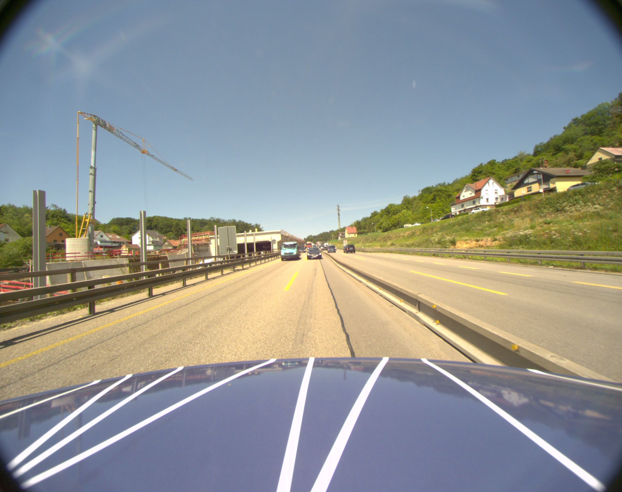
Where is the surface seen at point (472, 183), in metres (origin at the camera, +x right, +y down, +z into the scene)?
(54.69, -21.93, 74.47)

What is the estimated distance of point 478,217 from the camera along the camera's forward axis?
41599 mm

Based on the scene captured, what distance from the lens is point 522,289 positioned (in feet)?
24.5

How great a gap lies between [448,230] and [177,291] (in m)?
50.6

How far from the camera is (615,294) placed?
6.43m

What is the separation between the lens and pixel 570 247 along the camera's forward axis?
574 inches

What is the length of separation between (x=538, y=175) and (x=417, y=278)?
70.0m

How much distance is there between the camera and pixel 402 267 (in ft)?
48.8

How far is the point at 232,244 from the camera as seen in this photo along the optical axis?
1576 centimetres

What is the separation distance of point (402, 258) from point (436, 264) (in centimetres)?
659

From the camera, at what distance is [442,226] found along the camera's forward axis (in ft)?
173

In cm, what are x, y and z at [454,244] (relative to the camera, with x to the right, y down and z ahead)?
(1792, -44, 2760)

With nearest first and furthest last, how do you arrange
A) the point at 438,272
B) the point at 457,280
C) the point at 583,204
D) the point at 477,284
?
the point at 477,284, the point at 457,280, the point at 438,272, the point at 583,204

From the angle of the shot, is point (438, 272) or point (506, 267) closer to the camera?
point (438, 272)

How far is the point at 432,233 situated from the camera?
51458 mm

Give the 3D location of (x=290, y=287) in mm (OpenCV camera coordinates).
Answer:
(-882, 1610, 9068)

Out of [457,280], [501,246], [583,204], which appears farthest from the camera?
[583,204]

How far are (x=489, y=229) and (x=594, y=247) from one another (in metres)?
22.5

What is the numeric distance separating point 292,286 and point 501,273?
10.5 metres

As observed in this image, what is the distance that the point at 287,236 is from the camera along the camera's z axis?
6798 cm

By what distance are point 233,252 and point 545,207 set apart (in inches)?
1608

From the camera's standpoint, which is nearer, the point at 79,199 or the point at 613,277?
the point at 613,277
